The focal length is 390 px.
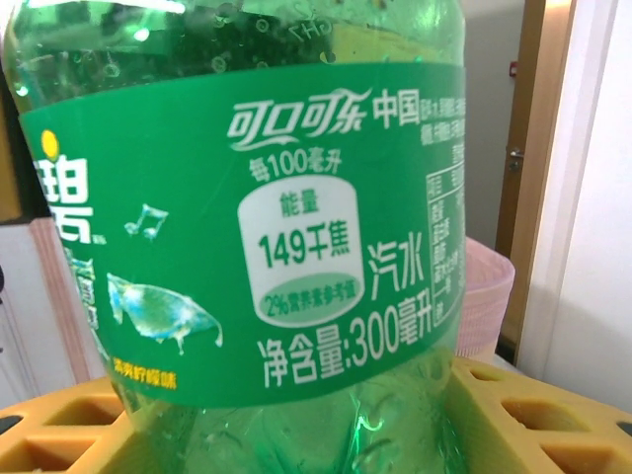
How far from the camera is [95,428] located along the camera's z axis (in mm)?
61

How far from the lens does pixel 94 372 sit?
74.9 centimetres

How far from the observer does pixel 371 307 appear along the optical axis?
2.17 inches

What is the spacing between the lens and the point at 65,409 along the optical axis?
68mm

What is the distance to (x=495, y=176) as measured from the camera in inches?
92.55

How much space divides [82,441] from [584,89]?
78.5 cm

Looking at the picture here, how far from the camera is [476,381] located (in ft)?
0.247

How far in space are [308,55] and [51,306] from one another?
80.2 cm

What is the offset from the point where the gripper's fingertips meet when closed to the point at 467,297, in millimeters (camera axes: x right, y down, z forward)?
(178, 39, 356)

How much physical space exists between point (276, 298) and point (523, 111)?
2.294m

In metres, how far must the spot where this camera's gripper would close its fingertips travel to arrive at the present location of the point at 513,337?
0.894

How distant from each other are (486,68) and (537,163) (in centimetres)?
193.6

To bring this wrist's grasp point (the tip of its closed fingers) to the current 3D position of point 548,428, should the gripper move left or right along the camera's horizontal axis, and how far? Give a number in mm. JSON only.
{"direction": "right", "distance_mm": 42}

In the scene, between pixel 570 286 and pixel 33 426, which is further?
pixel 570 286

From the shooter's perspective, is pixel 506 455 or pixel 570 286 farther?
pixel 570 286

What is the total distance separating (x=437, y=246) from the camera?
61mm

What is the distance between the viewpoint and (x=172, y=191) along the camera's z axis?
46mm

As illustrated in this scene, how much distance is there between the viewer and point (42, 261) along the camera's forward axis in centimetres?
65.8

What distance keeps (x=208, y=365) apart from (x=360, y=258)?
2.5 centimetres

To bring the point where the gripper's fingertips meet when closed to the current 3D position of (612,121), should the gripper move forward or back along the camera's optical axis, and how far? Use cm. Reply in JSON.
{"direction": "forward", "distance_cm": 50.6}

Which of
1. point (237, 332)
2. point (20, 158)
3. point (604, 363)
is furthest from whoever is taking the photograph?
point (604, 363)

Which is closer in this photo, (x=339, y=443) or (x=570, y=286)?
(x=339, y=443)

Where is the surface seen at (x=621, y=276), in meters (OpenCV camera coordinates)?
(0.500, 0.069, 0.625)

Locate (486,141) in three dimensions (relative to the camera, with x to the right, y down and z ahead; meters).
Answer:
(1.066, -0.574, 2.389)

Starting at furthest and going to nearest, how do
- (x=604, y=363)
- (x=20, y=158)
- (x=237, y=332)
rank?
(x=604, y=363), (x=20, y=158), (x=237, y=332)

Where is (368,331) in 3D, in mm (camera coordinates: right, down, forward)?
(8, 14, 56)

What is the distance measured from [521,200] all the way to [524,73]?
152.8 centimetres
